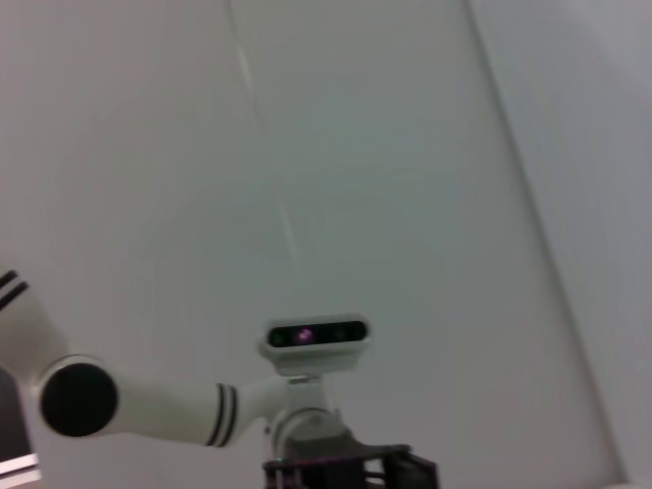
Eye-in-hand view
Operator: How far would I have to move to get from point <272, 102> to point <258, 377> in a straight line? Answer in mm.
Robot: Approximately 435 mm.
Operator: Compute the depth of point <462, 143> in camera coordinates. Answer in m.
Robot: Estimated at 1.029 m.
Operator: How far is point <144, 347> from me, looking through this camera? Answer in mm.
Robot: Maybe 907 mm.
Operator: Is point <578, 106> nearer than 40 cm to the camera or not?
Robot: nope
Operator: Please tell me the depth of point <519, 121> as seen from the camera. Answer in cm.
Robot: Its depth is about 100.5 cm.
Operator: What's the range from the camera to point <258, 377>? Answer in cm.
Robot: Roughly 92.5 cm.
